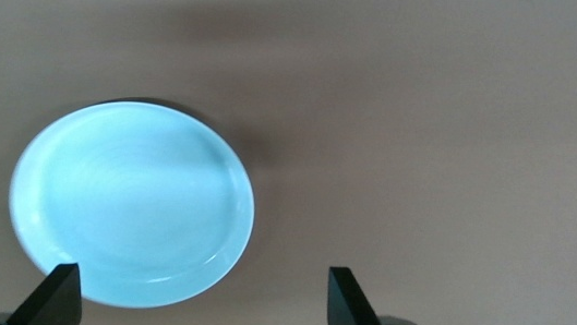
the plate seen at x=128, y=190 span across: 0.190 metres
